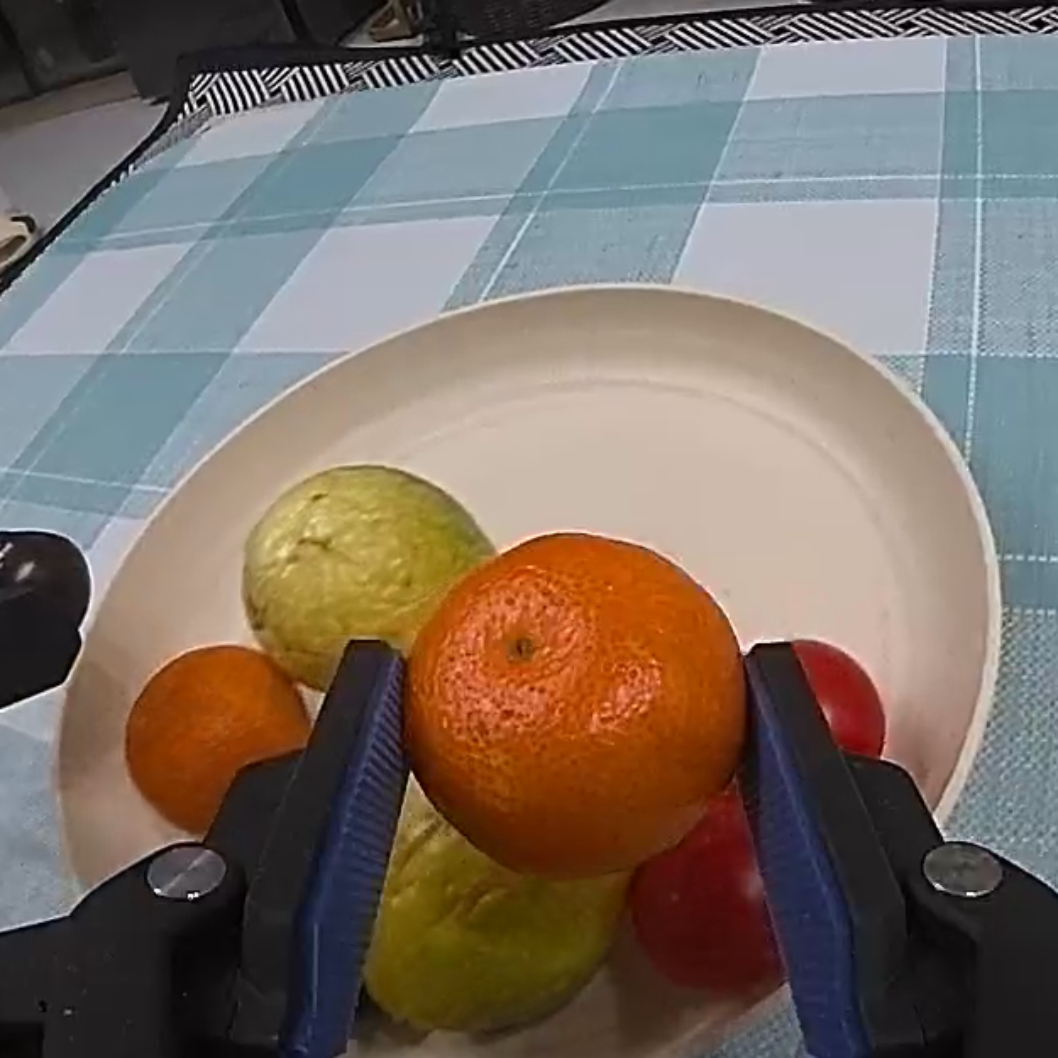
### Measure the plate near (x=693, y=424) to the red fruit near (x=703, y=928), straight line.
5.1 inches

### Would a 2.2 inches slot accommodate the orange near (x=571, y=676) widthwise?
yes

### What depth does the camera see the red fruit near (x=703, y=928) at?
5.3 inches

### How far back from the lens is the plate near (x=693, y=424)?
9.6 inches

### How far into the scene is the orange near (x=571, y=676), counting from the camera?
4.1 inches

